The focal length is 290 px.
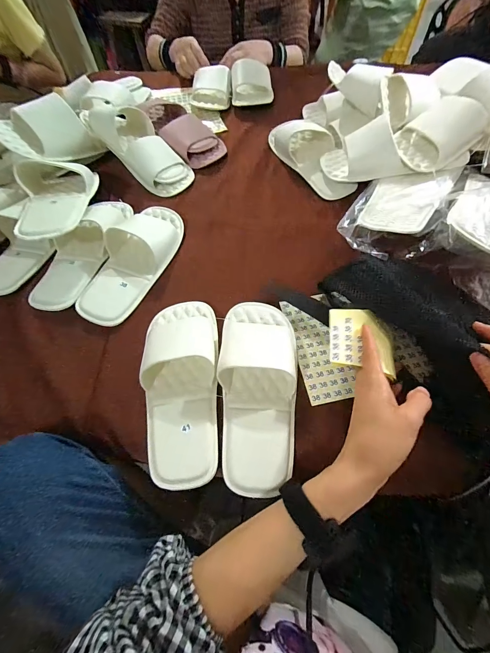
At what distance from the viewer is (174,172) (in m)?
0.57

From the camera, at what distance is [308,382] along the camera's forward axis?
37.6cm

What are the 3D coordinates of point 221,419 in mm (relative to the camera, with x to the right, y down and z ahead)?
(-28, 112, 355)

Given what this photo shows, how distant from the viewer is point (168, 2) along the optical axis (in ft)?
2.77

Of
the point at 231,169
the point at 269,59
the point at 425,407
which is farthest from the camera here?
the point at 269,59

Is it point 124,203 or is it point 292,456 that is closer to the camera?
point 292,456

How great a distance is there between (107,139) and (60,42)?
1.04m

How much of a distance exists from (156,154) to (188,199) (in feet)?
0.36

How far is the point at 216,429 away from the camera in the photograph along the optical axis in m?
0.35

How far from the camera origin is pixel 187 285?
0.48m

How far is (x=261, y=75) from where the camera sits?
695 millimetres

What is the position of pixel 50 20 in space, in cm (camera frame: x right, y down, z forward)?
(-72.6, -114.6, 109.9)

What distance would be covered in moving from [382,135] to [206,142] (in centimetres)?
33.5

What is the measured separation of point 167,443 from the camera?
13.11 inches

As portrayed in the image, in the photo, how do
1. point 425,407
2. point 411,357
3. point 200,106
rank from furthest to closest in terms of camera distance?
1. point 200,106
2. point 411,357
3. point 425,407

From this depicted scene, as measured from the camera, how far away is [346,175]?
52.5 centimetres

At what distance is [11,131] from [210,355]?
0.56 m

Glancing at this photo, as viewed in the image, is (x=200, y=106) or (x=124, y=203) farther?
(x=200, y=106)

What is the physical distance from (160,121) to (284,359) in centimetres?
61.0

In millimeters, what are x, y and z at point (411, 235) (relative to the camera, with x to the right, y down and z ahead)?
(227, -125, 402)

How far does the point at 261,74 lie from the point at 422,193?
1.738ft

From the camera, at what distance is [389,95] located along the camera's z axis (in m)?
0.52

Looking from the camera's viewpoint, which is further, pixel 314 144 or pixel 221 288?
pixel 314 144
